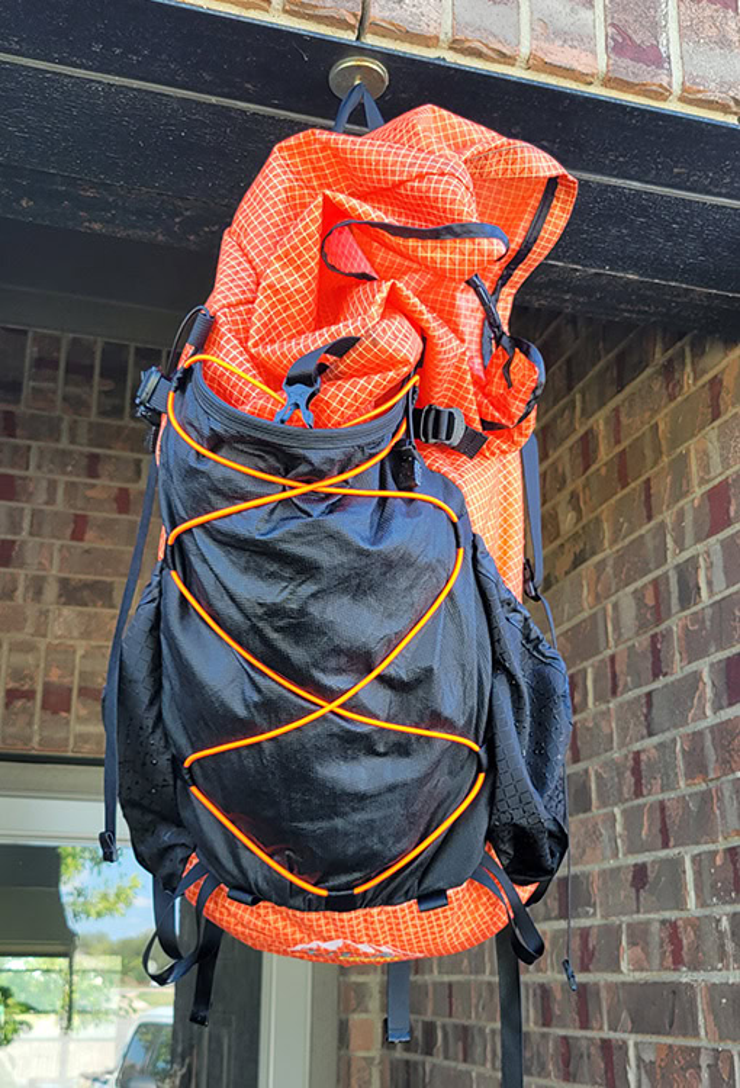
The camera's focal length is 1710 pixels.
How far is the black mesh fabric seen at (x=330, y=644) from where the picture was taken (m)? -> 1.287 m, roughly.
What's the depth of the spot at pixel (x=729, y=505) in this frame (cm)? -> 186.3 cm or so.
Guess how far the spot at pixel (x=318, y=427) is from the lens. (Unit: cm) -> I'd estimate 133.4 cm.
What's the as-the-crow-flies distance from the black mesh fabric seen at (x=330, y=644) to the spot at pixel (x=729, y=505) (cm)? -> About 72.3 cm apart.
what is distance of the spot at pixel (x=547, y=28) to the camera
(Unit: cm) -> It's about 159.1 cm away.
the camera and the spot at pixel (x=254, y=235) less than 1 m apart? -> No
